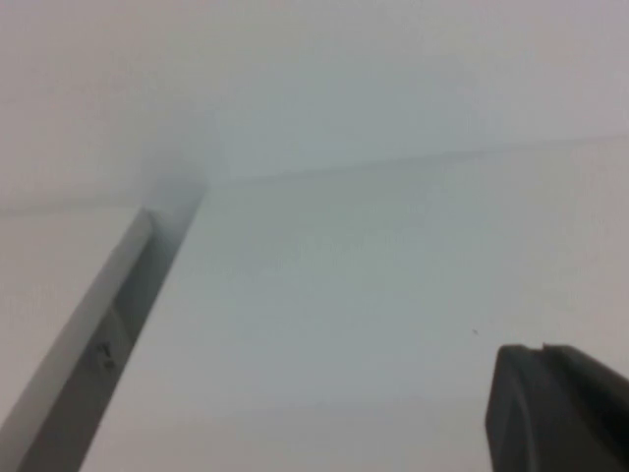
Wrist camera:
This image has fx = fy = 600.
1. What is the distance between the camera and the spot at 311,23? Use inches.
20.8
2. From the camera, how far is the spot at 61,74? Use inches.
22.0
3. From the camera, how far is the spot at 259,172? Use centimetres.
60.4
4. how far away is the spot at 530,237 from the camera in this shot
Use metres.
0.452
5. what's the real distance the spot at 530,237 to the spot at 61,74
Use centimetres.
43.8
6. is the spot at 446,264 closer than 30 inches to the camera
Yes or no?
Yes.
